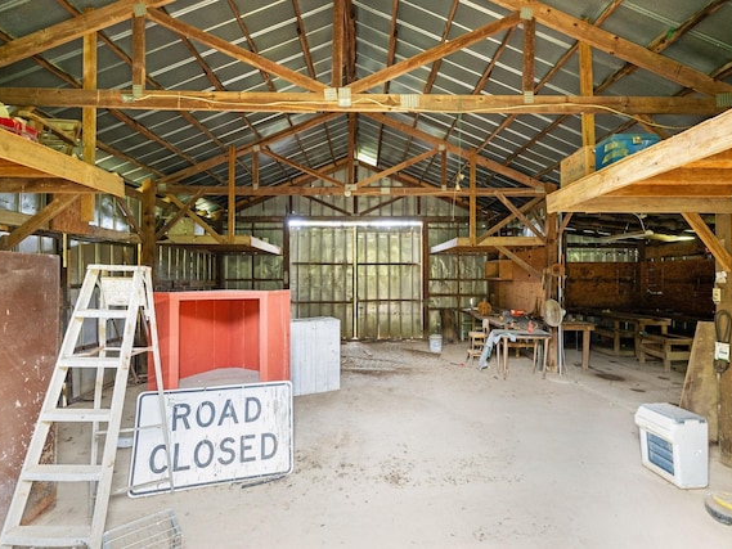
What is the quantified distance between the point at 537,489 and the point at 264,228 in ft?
37.9

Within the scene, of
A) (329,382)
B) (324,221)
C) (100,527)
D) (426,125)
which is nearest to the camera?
(100,527)

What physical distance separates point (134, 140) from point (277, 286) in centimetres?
710

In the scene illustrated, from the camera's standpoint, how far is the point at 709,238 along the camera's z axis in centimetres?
420

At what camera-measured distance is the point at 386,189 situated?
32.2 ft

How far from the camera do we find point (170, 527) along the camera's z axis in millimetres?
3238

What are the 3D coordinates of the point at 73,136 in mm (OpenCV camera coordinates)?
(-2820, -1331, 4036)

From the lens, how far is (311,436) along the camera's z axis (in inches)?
205

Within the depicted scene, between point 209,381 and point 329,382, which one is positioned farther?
point 329,382

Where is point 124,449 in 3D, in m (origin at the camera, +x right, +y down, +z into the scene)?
(-2.74, 1.99, 4.74)

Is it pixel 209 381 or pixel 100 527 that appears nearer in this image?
pixel 100 527

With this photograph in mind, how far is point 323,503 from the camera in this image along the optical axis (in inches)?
143

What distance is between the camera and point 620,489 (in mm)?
3809

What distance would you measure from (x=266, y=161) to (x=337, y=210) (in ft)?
9.65

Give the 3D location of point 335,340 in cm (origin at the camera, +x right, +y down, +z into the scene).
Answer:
(-56, 121, 762)

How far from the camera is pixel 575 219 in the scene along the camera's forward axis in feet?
34.1

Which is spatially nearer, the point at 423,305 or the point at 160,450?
the point at 160,450

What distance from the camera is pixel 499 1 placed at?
14.9ft

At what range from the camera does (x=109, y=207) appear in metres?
7.68

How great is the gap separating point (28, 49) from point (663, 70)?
654 cm

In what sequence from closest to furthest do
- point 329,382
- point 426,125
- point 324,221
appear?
point 329,382 < point 426,125 < point 324,221

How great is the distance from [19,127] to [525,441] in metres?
5.63

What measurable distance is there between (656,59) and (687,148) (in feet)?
9.52
